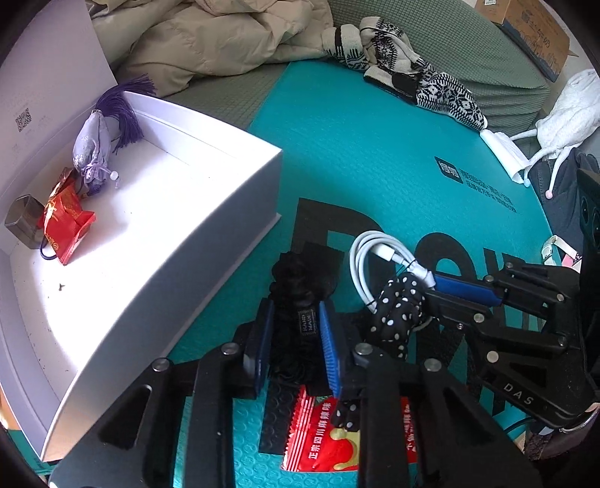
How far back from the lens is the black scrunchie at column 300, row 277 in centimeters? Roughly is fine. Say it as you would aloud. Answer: Twelve centimetres
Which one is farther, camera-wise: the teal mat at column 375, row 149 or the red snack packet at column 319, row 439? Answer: The teal mat
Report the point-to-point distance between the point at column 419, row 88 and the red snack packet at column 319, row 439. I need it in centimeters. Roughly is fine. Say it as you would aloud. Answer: Fifty-four centimetres
